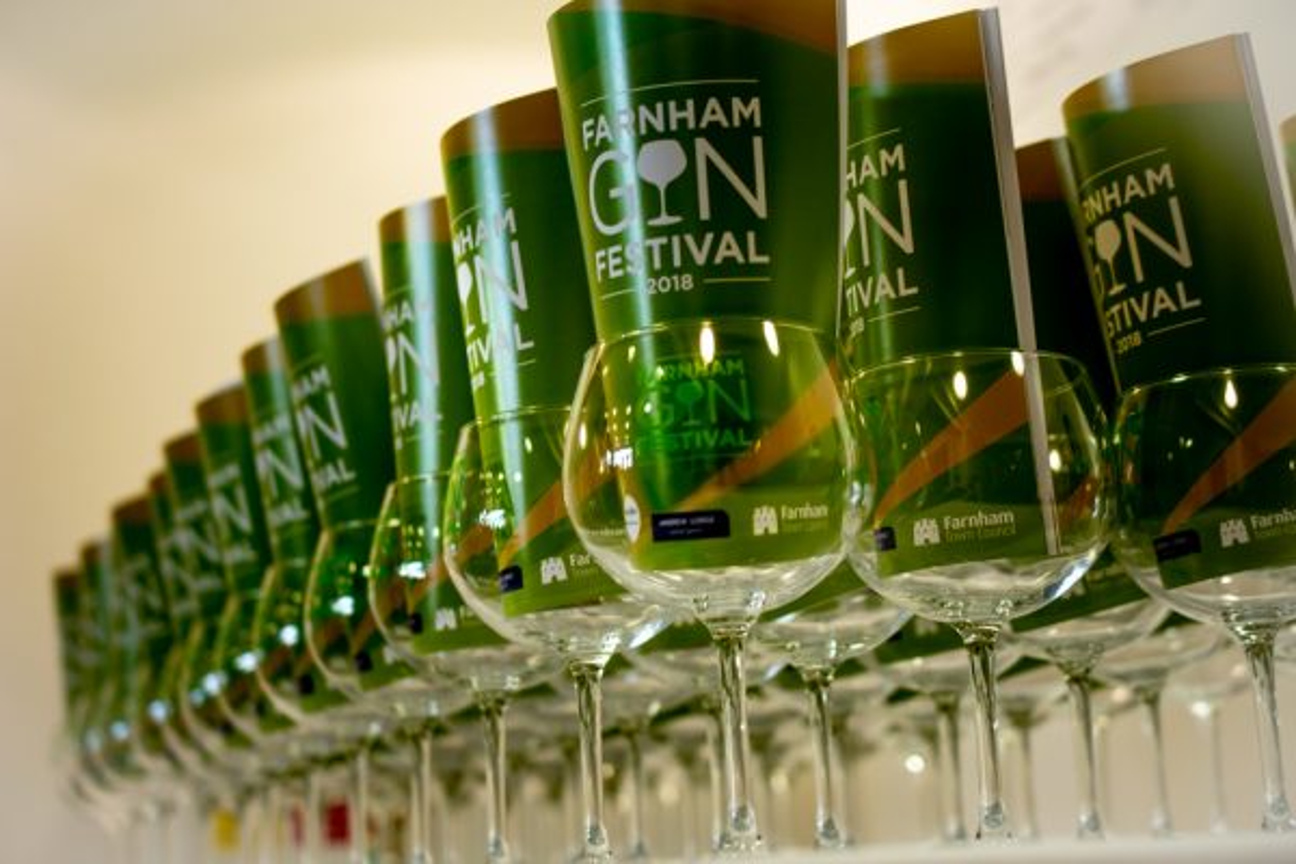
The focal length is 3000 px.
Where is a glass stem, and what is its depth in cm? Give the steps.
Position in the image: (735, 744)
Opposite edges: (731, 627), (739, 852)
Size in pixels = sqrt((739 - 731)^2 + (852 - 627)^2) = 225 px
True size: about 7.7 cm
Depth = focal length * true size / size in pixels = 3000 * 7.7 / 225 = 102.7 cm
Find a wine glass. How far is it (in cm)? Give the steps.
Position in the image: (711, 487)
Opposite edges: (698, 322), (746, 849)
Size in pixels = sqrt((746 - 698)^2 + (849 - 322)^2) = 529 px
True size: about 18.1 cm
Depth = focal length * true size / size in pixels = 3000 * 18.1 / 529 = 102.6 cm
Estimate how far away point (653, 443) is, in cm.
102.7
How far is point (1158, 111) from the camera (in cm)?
114.8
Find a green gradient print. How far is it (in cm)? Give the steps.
Position in the image: (521, 338)
Opposite edges: (504, 104), (543, 610)
Size in pixels = sqrt((543 - 504)^2 + (610 - 104)^2) = 508 px
True size: about 20.5 cm
Depth = focal length * true size / size in pixels = 3000 * 20.5 / 508 = 121.1 cm
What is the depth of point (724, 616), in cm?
104.8
